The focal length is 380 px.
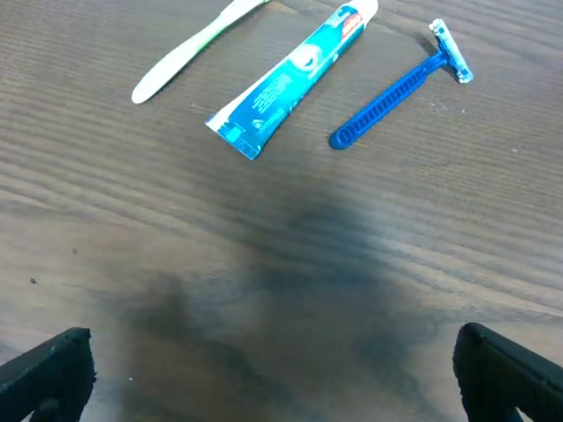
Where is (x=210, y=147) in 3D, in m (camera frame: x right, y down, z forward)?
(-0.039, -0.035, 0.208)

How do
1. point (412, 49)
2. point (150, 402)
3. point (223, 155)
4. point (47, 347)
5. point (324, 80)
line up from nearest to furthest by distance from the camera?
point (47, 347), point (150, 402), point (223, 155), point (324, 80), point (412, 49)

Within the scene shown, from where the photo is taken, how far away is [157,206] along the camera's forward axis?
0.189 meters

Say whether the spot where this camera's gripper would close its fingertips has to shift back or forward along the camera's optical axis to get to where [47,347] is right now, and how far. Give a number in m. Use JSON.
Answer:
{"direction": "back", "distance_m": 0.018}

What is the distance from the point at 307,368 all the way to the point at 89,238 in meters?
0.118

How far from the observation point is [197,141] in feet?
0.684

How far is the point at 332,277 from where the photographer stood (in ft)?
0.603

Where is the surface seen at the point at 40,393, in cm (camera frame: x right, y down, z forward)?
(-4.8, 3.6, 7.2)

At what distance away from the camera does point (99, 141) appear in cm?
20.2

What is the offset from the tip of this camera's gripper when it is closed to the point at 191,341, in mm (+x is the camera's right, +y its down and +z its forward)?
(-34, 23, 69)

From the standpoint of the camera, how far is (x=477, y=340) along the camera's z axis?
87 mm

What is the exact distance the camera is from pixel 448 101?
24.3cm

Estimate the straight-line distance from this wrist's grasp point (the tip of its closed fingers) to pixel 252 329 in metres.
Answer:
0.077

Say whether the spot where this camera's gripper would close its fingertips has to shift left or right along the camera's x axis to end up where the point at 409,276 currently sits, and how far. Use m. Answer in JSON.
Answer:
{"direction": "right", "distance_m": 0.068}

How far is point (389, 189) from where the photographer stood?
209mm

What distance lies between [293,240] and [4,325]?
0.134 meters

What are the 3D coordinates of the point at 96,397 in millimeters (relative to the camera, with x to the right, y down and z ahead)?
(-75, 76, 150)

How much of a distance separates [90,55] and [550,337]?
0.292 m

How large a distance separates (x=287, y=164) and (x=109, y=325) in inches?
4.65

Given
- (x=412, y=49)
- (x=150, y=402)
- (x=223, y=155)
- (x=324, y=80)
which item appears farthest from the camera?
(x=412, y=49)

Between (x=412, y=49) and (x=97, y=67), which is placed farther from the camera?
(x=412, y=49)

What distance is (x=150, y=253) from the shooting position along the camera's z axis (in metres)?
0.178

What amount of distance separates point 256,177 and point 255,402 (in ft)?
0.354

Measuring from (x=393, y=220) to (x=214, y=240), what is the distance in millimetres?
93

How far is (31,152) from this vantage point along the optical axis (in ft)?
0.636

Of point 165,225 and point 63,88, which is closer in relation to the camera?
point 165,225

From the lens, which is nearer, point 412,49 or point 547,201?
point 547,201
